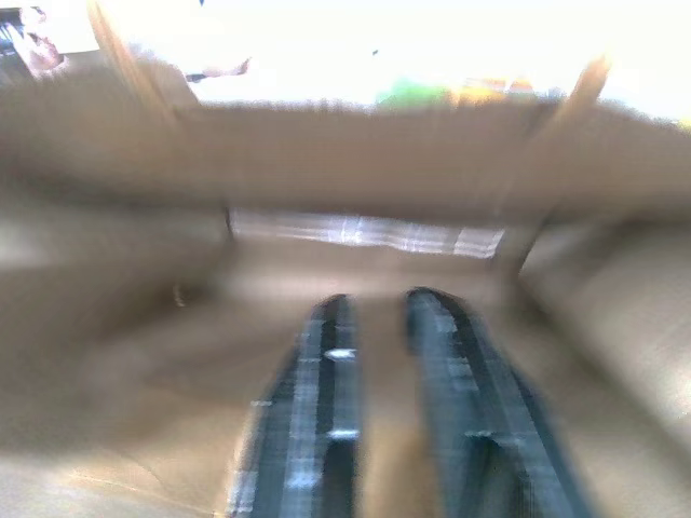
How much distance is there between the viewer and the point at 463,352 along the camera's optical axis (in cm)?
7.2

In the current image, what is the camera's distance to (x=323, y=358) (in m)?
0.071

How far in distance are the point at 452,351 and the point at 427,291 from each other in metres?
0.017

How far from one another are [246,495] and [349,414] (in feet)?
0.057

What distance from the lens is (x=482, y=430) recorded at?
0.063 m

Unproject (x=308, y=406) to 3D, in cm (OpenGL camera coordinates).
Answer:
(-0.5, -2.2, -6.4)

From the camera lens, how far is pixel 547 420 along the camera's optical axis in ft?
0.204

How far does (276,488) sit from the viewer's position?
0.055 m

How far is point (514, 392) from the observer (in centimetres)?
6.7

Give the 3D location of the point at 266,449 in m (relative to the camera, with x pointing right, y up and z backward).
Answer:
(-0.010, -0.027, -0.061)

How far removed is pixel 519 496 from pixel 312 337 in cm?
4.0

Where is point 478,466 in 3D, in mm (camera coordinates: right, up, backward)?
(21, -31, -63)

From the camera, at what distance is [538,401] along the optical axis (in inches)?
2.60

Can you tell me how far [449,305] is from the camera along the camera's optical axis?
3.12 inches

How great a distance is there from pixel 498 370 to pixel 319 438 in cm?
3.2

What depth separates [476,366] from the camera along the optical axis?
7.0 centimetres
